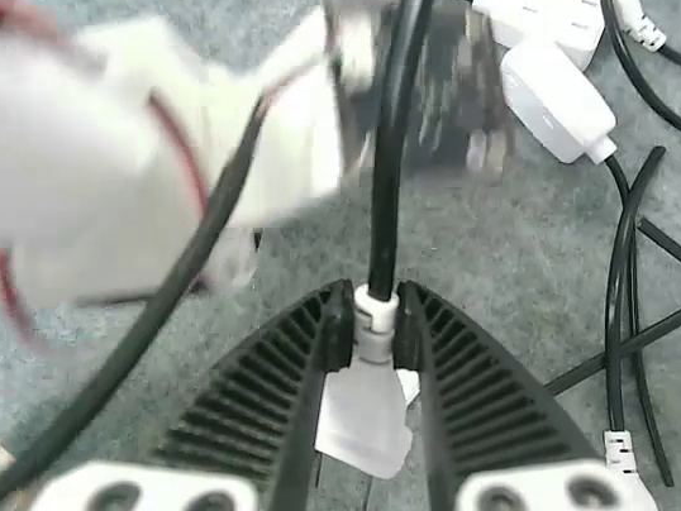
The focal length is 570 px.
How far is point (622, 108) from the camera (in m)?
0.251
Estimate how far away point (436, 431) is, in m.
0.089
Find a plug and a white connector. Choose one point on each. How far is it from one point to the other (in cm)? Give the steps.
Plug: at (551, 96), depth ≈ 22.2 cm
White connector: at (617, 457), depth ≈ 21.3 cm
Gap across the image ≈ 13.8 cm
Depth gap = 22.2 - 21.3 = 0.9 cm
Total distance = √(gap across the image² + depth gap²) = √(13.8² + 0.9²) = 13.8 cm
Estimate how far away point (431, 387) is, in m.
0.097
